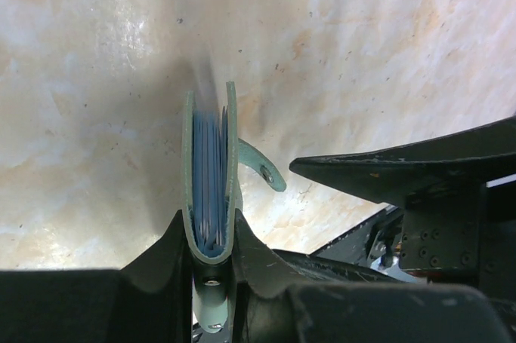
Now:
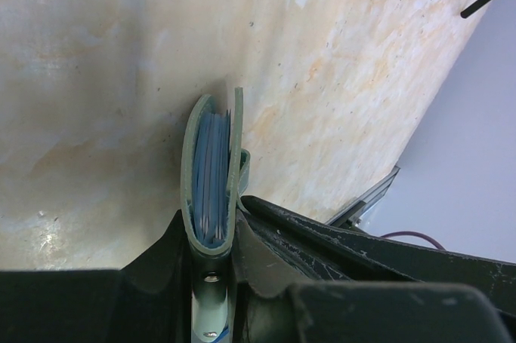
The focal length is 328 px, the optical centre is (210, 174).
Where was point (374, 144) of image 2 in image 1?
[450, 107]
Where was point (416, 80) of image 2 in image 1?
[510, 17]
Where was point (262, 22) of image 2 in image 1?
[196, 15]
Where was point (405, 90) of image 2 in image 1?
[489, 35]
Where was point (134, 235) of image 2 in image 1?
[113, 233]
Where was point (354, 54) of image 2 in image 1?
[366, 14]
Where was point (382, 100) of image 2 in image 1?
[445, 55]
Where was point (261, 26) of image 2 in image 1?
[195, 18]
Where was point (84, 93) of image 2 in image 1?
[6, 123]
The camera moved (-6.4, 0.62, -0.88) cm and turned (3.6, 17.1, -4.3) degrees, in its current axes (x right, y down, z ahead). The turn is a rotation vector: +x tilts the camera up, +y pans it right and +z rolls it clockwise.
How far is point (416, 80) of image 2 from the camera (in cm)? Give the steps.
Match in image 1: (510, 17)
Lens distortion: small
With the camera's turn undone = (510, 17) rotated by (-3.6, -17.1, 4.3) degrees = (369, 83)
Shift in x = 369 - 416 = -47 px
Pixels from centre = 369 - 210 = 159 px
Depth = (focal length * move right - pixels from centre * move ahead) / shift = (328 * (-6.4) - 159 * (-0.88)) / (-47) = (-2099.2 - (-139.92)) / (-47) = -1959.28 / (-47) = 41.7 cm
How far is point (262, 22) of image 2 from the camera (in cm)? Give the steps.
Match in image 1: (196, 15)
Lens distortion: small
With the camera's turn undone = (196, 15) rotated by (-3.6, -17.1, 4.3) degrees = (107, 28)
Shift in x = 107 - 262 = -155 px
Pixels from centre = 107 - 210 = -103 px
Depth = (focal length * move right - pixels from centre * move ahead) / shift = (328 * (-6.4) - (-103) * (-0.88)) / (-155) = (-2099.2 - 90.64) / (-155) = -2189.84 / (-155) = 14.1 cm
